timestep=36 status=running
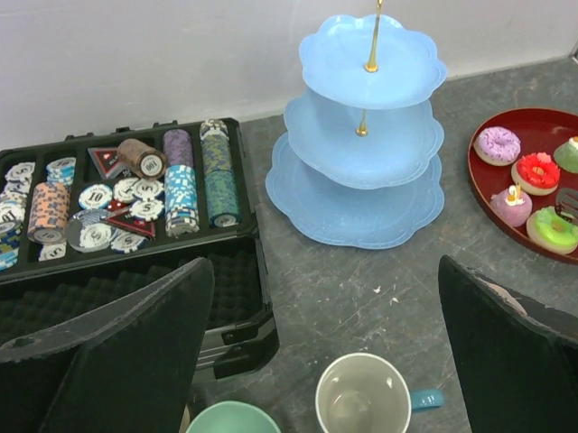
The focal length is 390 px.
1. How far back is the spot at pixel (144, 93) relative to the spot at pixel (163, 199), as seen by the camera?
100 mm.
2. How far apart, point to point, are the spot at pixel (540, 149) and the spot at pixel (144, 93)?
640 mm.
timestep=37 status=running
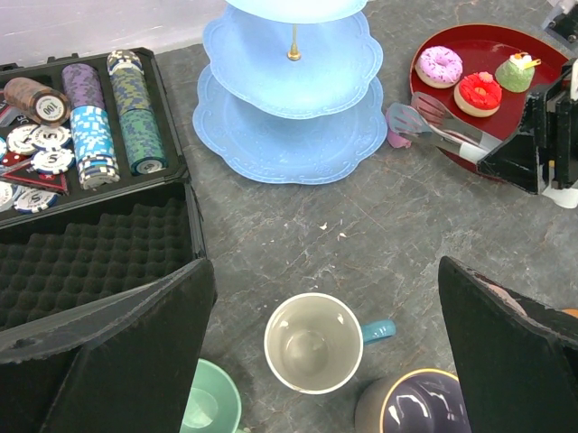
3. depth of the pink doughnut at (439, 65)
557 mm.
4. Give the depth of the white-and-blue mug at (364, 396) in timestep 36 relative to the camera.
407 mm.
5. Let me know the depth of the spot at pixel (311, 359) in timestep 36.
446 mm.
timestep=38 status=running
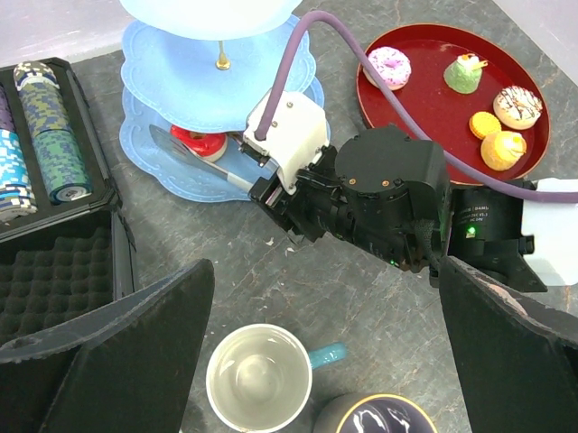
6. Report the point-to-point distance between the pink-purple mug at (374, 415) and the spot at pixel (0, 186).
398 mm.
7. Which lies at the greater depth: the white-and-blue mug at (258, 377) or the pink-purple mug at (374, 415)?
The white-and-blue mug.
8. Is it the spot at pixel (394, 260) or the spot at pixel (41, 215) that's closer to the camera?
The spot at pixel (394, 260).
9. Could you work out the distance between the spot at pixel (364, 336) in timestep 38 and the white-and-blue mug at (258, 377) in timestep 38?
122 mm.
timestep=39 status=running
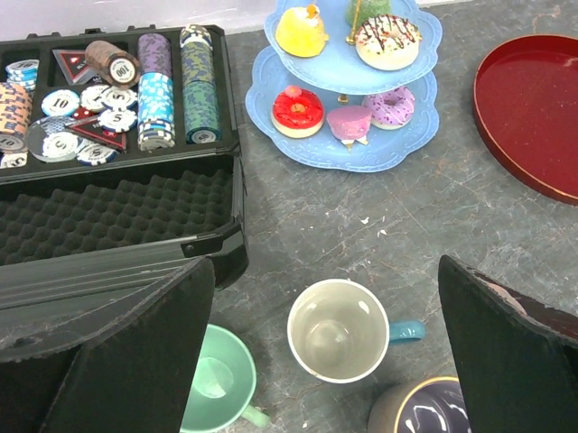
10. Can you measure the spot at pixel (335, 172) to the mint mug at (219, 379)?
270 mm.
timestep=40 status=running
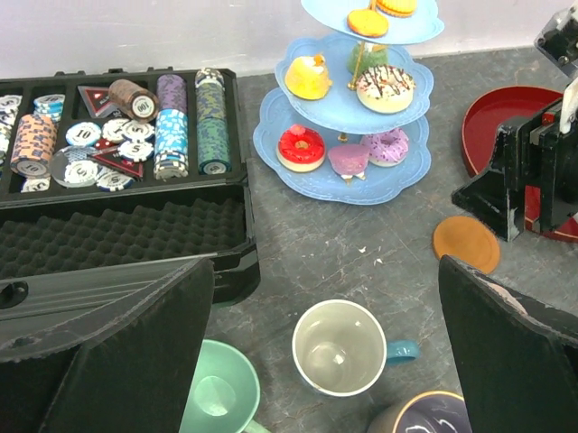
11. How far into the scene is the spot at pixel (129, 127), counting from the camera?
510 mm.
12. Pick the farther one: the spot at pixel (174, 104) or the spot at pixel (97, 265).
The spot at pixel (174, 104).
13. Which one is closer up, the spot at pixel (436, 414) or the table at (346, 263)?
The spot at pixel (436, 414).
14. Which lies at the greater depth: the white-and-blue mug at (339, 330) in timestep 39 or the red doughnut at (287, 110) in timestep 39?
The red doughnut.
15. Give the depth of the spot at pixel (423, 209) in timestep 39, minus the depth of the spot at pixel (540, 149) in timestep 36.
-140 mm.
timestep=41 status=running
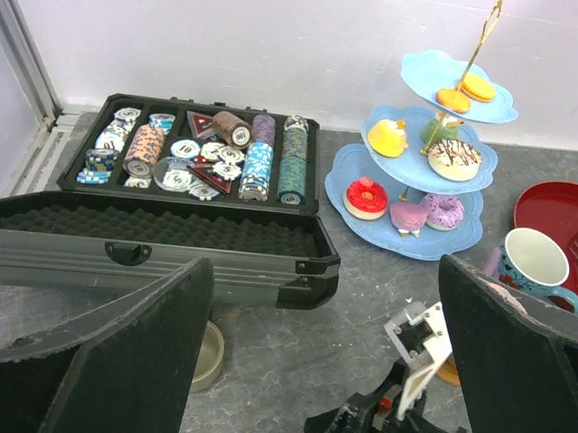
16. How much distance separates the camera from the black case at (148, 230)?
449 mm.
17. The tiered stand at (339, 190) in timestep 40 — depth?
527 mm.
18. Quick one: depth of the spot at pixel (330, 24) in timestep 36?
426 mm.
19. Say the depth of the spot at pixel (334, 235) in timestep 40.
504 mm.
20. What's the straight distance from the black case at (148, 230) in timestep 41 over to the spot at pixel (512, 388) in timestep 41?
419 mm.
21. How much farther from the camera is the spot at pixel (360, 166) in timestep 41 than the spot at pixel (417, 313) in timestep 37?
222 mm.
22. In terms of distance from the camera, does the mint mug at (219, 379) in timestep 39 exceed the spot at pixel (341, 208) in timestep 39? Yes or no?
No.
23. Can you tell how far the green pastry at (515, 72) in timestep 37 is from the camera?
558 mm.
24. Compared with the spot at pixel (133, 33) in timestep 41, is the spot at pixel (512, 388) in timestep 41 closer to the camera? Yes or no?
Yes.
